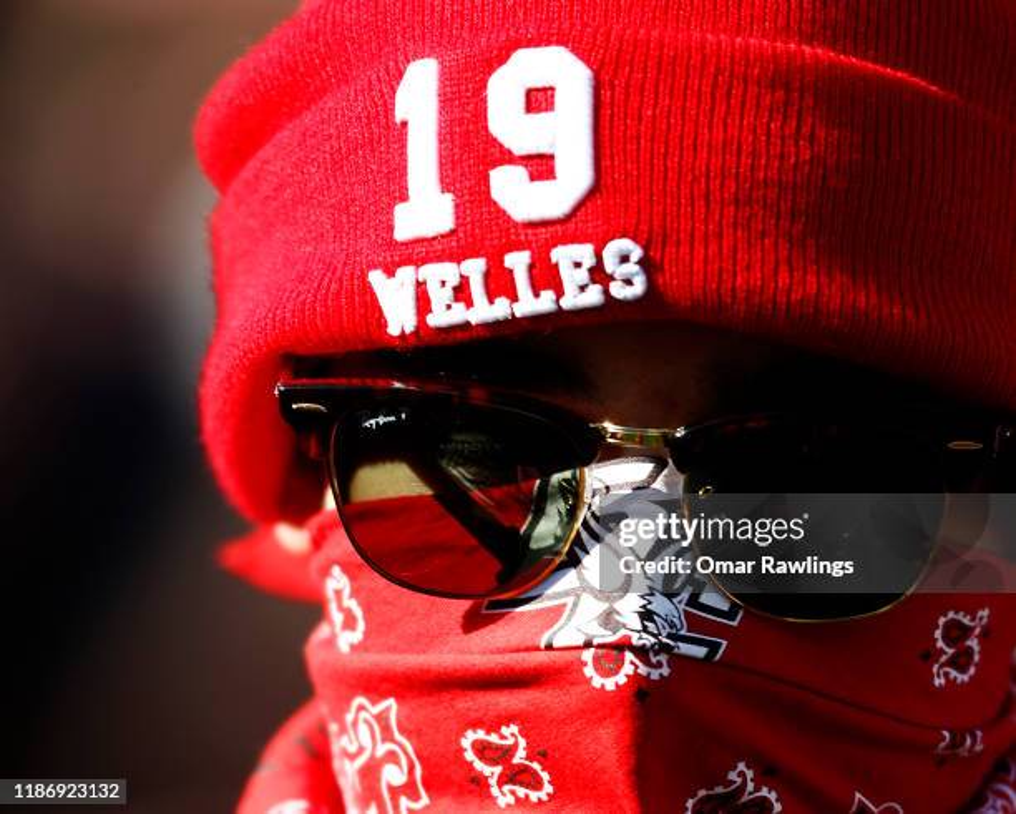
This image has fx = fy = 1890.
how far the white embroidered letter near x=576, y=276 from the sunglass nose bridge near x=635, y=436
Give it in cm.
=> Approx. 3.8cm
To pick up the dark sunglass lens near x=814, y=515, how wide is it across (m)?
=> Approx. 0.049m
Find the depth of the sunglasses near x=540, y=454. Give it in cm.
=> Approx. 36.4cm
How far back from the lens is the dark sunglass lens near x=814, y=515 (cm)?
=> Approx. 36.1cm
